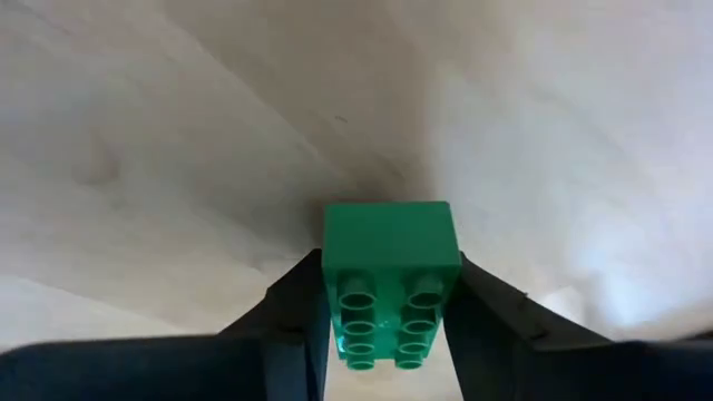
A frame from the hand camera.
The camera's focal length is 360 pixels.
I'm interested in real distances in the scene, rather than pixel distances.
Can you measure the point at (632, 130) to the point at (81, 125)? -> 131mm
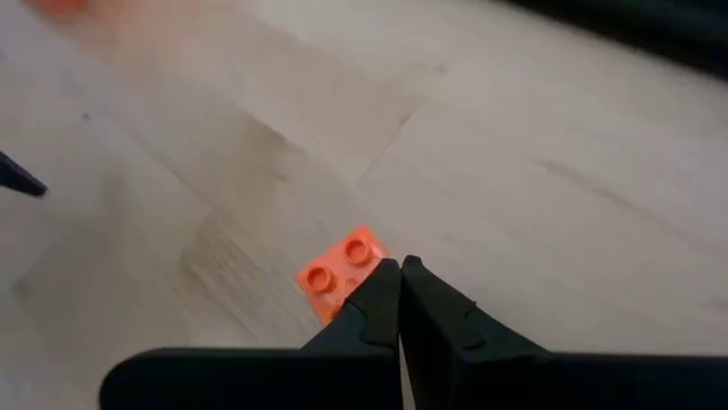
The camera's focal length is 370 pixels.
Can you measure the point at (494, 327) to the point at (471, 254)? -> 74mm
